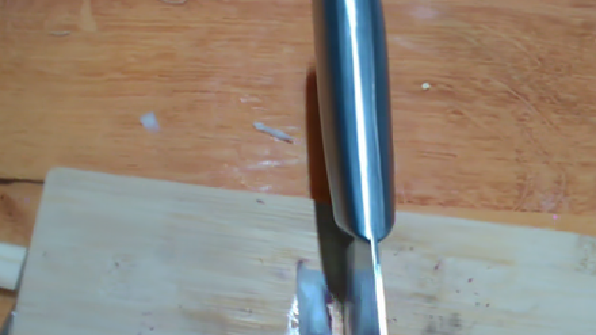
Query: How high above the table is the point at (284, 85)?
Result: about 0mm
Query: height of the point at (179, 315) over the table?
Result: about 18mm
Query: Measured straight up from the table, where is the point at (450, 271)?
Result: about 17mm
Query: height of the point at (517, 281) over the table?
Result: about 17mm
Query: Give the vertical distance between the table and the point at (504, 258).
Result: about 17mm
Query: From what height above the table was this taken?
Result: about 277mm
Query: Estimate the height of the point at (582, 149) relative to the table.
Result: about 0mm
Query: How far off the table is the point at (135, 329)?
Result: about 18mm
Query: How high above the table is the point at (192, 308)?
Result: about 18mm
